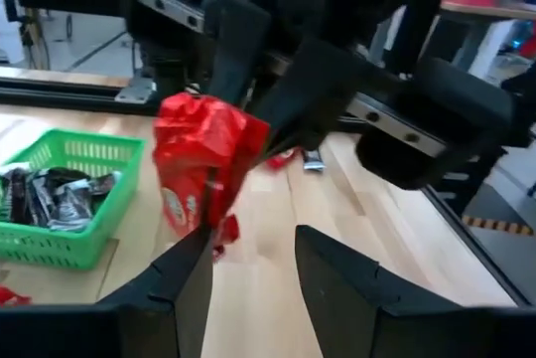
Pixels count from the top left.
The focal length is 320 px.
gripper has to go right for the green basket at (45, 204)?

No.

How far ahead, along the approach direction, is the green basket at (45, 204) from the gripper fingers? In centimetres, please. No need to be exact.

15 centimetres.

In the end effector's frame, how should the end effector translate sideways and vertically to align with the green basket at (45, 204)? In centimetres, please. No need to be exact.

Left 16 centimetres and down 5 centimetres.

